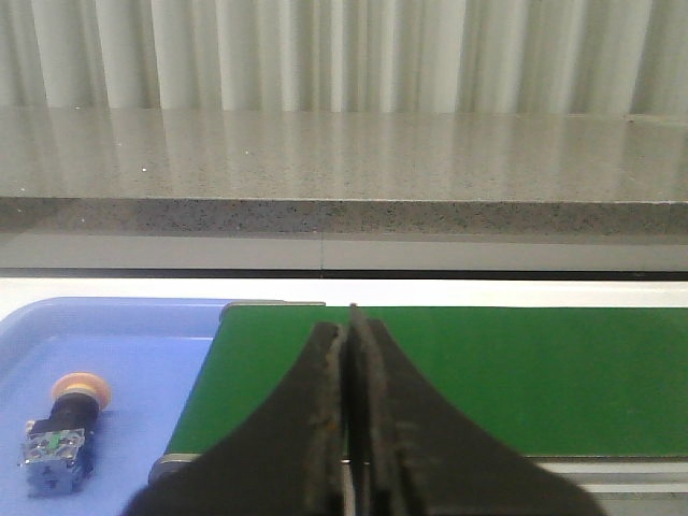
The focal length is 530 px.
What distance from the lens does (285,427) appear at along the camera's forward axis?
74 mm

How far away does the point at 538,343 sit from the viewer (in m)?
0.355

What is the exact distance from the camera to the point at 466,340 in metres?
0.359

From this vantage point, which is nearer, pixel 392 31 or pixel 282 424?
pixel 282 424

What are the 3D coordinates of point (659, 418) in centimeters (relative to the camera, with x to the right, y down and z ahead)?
(17.1, 10.0, 28.9)

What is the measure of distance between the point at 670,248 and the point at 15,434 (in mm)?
645

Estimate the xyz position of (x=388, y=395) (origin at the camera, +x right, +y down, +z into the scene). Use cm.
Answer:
(0.7, 2.5, 8.3)

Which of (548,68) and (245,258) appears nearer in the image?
(245,258)

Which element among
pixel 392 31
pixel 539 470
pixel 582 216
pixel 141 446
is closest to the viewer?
pixel 539 470

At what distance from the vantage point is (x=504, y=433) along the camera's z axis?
281mm

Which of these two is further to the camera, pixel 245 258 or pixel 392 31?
pixel 392 31

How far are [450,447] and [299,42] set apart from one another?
1061 millimetres

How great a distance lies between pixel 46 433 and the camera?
0.328 metres

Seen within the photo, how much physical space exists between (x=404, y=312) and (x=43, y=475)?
0.824 ft

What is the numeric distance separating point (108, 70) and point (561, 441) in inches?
42.29

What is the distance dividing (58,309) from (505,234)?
0.451 metres

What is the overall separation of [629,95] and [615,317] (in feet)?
2.780

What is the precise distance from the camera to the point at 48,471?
1.032ft

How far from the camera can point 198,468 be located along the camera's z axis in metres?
0.063

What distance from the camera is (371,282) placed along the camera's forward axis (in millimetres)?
588

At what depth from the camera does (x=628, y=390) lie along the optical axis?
31.1 centimetres

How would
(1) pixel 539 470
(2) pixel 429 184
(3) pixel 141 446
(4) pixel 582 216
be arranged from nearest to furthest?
(1) pixel 539 470 < (3) pixel 141 446 < (4) pixel 582 216 < (2) pixel 429 184

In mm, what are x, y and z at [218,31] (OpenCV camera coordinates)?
(-246, -394, 1033)
